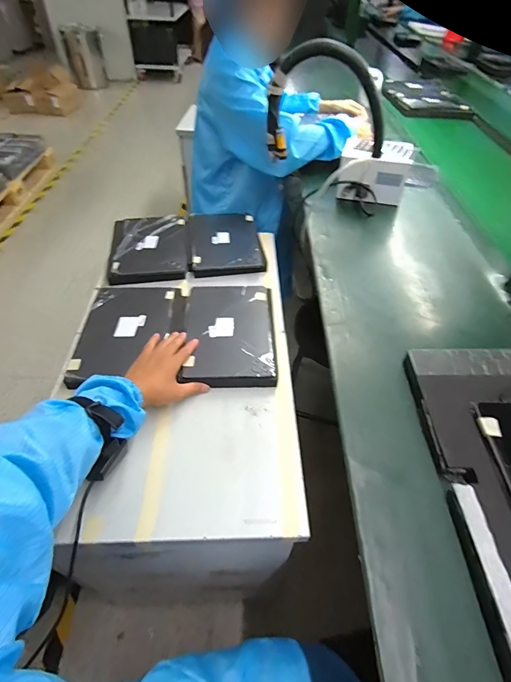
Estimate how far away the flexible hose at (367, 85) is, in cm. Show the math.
Endpoints: (278, 60), (379, 157)
Actual size ≈ 31.6 cm
Size in the image = √((379 − 278)² + (157 − 60)²) = 140 px
Focal length ≈ 370 px
Distance = focal length × actual size ÷ size in the image = 370 × 31.6 ÷ 140 = 83.5 cm
